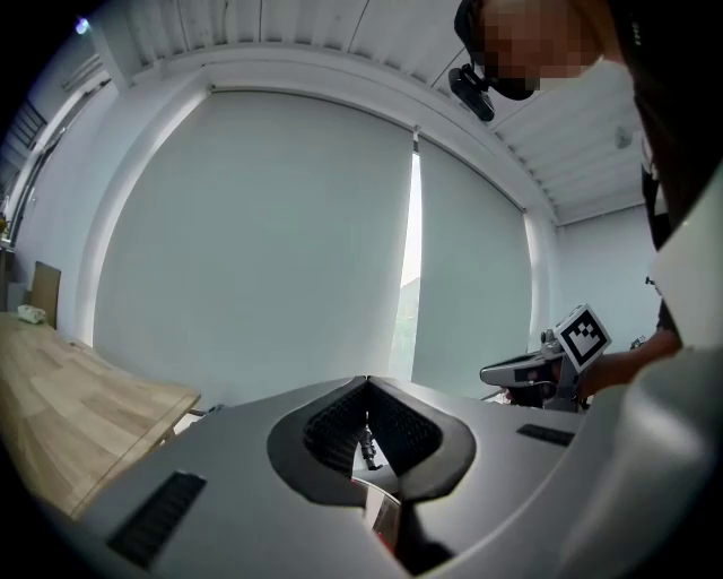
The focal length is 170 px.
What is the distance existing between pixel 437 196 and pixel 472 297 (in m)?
0.772

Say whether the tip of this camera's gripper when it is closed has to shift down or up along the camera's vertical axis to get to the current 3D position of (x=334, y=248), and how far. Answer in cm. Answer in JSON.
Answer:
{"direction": "up", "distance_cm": 26.8}

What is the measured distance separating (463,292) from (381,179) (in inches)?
36.32

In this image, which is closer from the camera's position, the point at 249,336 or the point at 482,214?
the point at 249,336

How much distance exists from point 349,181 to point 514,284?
68.18 inches

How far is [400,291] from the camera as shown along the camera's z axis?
0.954 m

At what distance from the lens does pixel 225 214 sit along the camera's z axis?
26.25 inches

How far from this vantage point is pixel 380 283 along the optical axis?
2.995 ft

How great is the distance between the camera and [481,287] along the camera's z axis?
3.802 ft

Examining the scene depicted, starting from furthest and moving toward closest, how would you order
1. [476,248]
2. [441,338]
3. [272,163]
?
1. [476,248]
2. [441,338]
3. [272,163]

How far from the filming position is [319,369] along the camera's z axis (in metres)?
0.787

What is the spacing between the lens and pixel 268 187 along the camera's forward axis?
2.423 feet

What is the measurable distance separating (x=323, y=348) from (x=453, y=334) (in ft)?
2.687

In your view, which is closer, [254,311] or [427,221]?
[254,311]

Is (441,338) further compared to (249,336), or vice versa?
(441,338)

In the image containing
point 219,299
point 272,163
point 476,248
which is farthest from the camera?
point 476,248

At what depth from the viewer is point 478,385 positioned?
111.3 centimetres

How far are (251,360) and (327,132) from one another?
137.5 centimetres

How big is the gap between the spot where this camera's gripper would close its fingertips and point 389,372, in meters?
0.925

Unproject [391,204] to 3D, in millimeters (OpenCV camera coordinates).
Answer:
(166, -523, 961)

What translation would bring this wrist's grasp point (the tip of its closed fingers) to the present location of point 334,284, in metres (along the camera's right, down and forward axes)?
(-0.150, -0.085, 0.723)

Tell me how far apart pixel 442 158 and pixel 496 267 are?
1028 mm

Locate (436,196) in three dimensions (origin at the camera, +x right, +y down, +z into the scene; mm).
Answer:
(513, -669, 1066)

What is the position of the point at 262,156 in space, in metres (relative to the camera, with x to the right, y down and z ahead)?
(-0.565, -0.750, 0.726)

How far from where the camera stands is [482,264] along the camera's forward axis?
1184 millimetres

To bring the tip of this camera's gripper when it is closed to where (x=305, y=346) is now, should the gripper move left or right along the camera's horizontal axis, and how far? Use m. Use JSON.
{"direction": "left", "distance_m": 0.286}

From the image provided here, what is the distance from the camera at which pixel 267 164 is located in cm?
73.5
